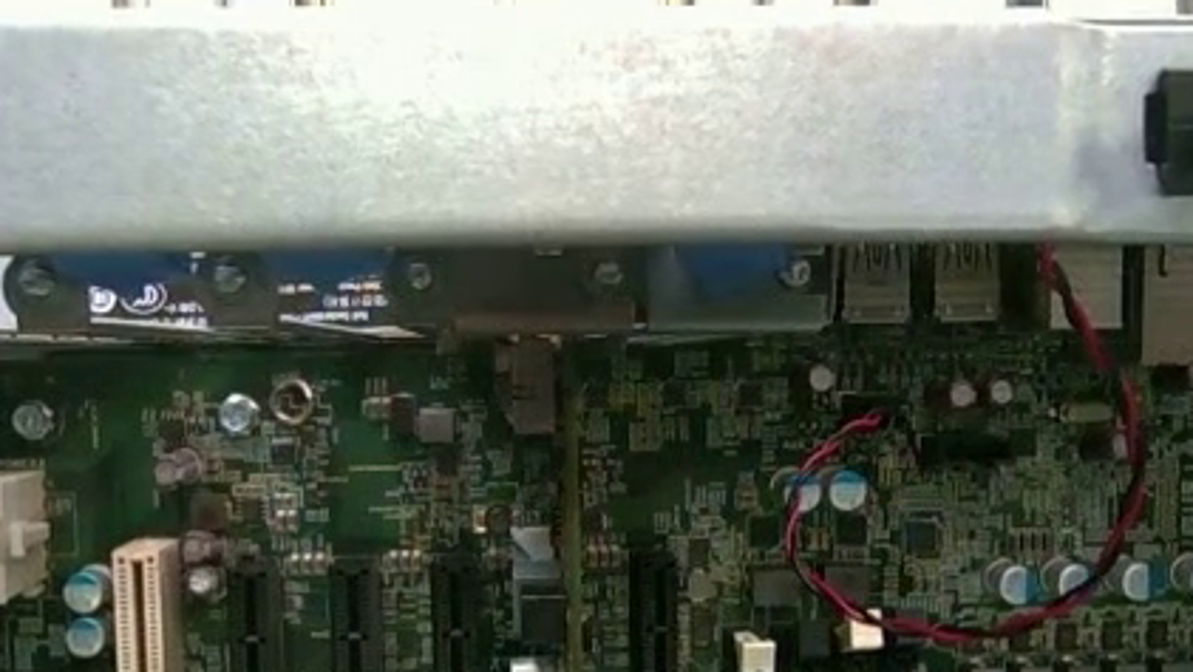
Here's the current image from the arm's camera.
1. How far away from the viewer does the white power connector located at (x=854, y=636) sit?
21.8 centimetres
